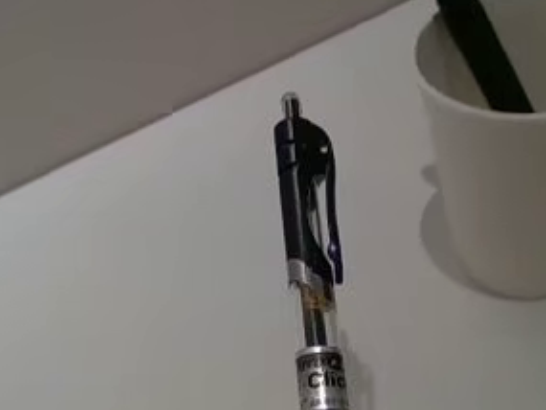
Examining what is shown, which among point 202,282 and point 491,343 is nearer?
point 491,343

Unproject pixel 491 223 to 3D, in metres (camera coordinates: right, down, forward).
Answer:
(0.084, 0.007, 0.289)

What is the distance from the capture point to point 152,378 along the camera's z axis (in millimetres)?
299

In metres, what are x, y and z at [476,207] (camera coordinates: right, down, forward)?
(0.079, 0.001, 0.291)

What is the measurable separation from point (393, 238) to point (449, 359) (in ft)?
0.209

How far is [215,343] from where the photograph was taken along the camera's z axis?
1.007 feet

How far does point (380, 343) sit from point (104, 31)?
0.239 metres

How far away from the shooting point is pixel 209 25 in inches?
17.66

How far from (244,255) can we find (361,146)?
0.272ft

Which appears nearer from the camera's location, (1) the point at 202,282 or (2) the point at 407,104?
(1) the point at 202,282

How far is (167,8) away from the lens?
430mm

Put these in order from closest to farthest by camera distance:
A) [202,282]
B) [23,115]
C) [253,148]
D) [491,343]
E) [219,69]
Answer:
[491,343] < [202,282] < [253,148] < [23,115] < [219,69]

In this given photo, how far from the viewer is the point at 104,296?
33.2cm

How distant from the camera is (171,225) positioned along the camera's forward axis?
1.169 feet

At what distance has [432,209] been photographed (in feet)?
1.101

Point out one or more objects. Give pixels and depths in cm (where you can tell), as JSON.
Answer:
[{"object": "black click pen", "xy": [313, 248]}, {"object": "white paper cup", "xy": [539, 148], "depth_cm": 25.7}]

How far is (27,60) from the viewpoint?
1.349ft
